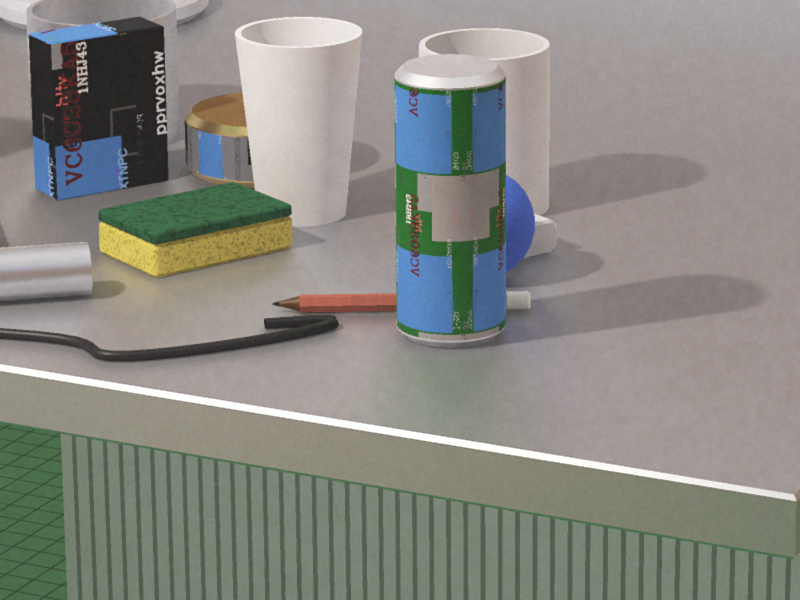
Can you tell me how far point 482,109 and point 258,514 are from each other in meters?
1.483

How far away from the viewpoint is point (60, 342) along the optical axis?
5.673 feet

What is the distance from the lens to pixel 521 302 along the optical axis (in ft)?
5.811

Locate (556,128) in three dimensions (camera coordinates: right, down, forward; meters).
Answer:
(0.092, -0.100, 2.094)

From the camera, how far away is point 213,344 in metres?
1.715

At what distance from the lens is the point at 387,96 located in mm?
2167

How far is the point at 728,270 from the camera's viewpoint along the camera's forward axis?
1833 millimetres

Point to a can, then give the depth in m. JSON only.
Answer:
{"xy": [450, 200], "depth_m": 1.694}

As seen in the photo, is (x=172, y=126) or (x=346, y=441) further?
(x=172, y=126)

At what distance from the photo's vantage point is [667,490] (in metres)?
1.559

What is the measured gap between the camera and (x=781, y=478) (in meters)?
1.552

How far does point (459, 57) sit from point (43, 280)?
24.3cm

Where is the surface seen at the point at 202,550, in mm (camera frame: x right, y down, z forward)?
(-175, 222, 3171)

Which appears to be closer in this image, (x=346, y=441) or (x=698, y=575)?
(x=346, y=441)

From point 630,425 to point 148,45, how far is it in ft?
1.540

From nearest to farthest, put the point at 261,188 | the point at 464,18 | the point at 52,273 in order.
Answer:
the point at 52,273, the point at 261,188, the point at 464,18

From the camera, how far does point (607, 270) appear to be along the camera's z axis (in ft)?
6.021

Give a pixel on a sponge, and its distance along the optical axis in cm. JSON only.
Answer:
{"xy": [195, 229], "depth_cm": 183.5}

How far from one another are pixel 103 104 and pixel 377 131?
0.198 metres
